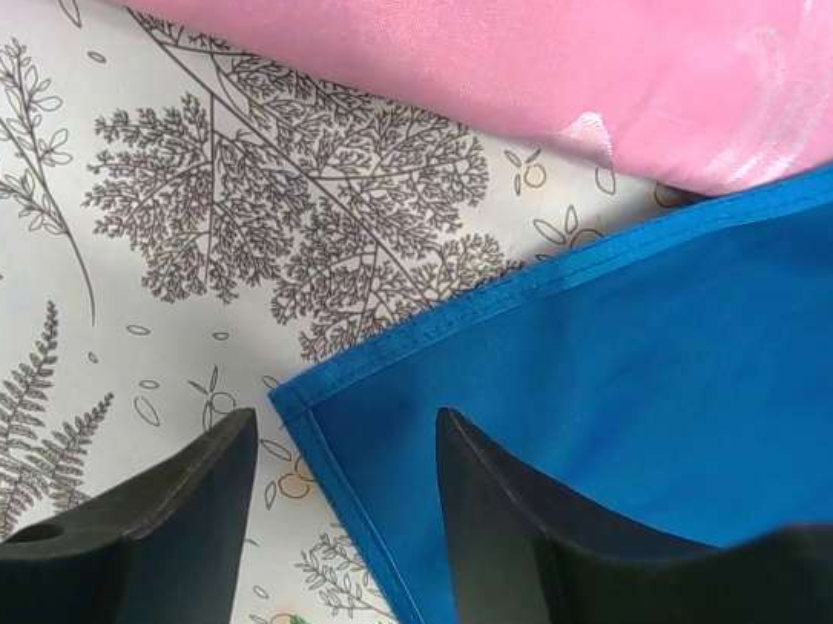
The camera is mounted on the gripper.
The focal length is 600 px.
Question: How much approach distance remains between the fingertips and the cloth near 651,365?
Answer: 22 mm

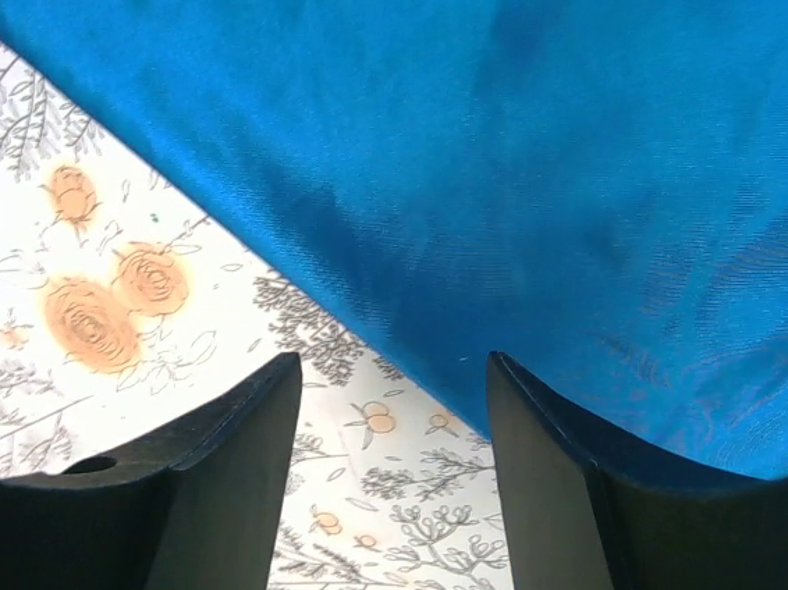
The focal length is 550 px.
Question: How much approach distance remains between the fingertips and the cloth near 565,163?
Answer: 41 mm

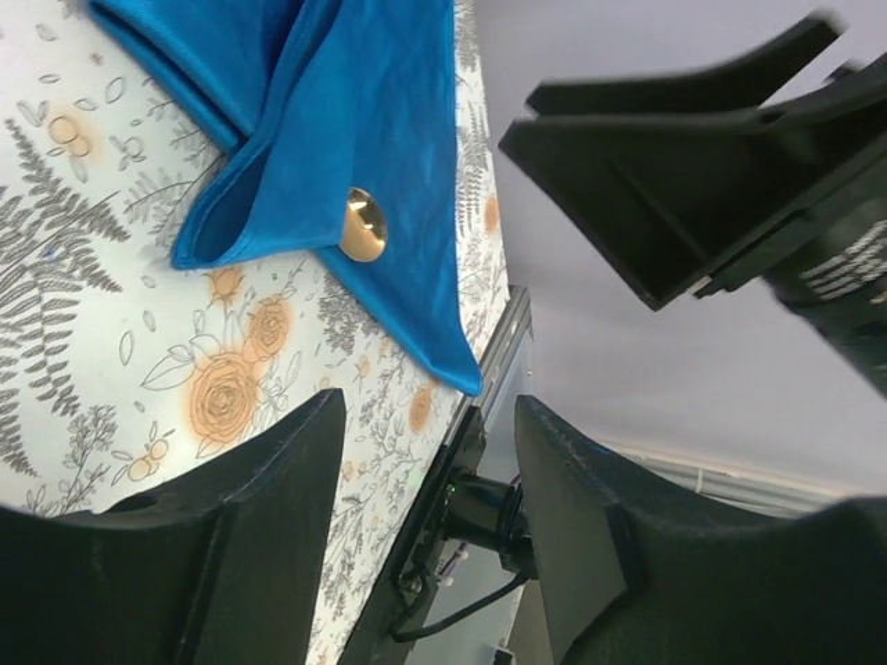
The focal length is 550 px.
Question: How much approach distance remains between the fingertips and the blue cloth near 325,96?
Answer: 181 mm

